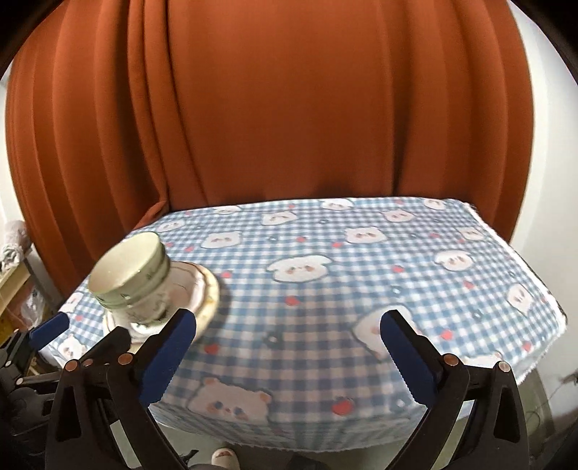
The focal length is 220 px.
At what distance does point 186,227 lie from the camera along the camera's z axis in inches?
23.31

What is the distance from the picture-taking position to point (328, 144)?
57.4cm

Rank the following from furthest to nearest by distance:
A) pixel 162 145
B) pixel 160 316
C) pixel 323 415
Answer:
pixel 162 145 → pixel 160 316 → pixel 323 415

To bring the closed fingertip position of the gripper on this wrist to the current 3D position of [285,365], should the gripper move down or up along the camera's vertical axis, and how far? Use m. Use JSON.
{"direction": "down", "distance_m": 0.107}

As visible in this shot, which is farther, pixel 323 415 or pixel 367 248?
pixel 367 248

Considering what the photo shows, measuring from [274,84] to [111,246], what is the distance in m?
0.831

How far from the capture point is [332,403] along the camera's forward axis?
0.650 ft

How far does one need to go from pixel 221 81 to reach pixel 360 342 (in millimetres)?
670

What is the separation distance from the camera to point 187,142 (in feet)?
1.849

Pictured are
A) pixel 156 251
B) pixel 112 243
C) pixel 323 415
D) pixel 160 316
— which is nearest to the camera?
pixel 323 415

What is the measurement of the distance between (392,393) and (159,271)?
0.312 metres

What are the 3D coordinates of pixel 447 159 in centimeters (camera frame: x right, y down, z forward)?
(53.7, -29.6, 56.0)

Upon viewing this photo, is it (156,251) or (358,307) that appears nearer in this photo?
(156,251)

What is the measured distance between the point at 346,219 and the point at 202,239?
369mm

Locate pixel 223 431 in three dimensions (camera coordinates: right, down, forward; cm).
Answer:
(-8.7, 25.1, 21.8)

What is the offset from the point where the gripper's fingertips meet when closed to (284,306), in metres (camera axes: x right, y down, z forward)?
(-0.006, 0.051, 0.202)

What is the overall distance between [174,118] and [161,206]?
0.943 feet

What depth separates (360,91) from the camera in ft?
1.522

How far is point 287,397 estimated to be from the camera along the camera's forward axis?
21.0 cm

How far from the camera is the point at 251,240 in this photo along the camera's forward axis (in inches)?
19.86

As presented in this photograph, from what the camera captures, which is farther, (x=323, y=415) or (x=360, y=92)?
(x=360, y=92)

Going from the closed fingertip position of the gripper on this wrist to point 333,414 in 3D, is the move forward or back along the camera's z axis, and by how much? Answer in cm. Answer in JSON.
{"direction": "forward", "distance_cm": 5.8}

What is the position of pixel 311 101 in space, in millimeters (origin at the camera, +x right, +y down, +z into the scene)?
(64, -393, 499)

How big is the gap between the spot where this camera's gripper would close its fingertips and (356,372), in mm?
170

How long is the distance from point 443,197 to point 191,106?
87.1 cm

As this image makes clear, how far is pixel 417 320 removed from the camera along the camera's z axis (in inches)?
10.90

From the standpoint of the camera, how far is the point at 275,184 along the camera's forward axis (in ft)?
2.143
